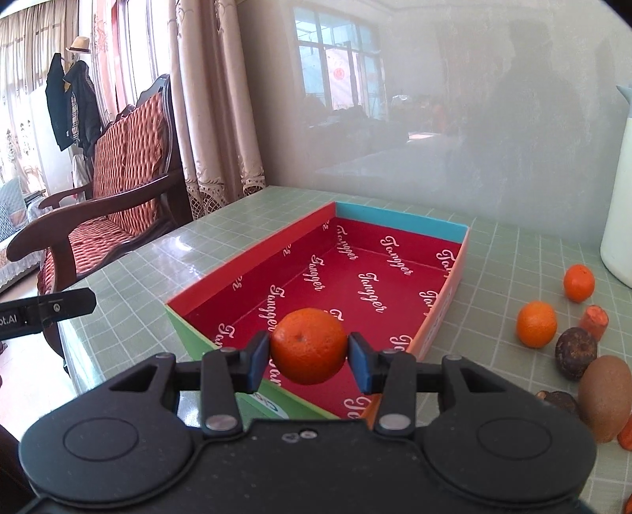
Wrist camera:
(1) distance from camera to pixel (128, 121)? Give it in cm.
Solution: Estimated at 96.7 centimeters.
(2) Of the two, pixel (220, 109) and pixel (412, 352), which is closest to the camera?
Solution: Pixel (412, 352), it seems.
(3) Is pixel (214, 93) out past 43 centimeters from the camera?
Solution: Yes
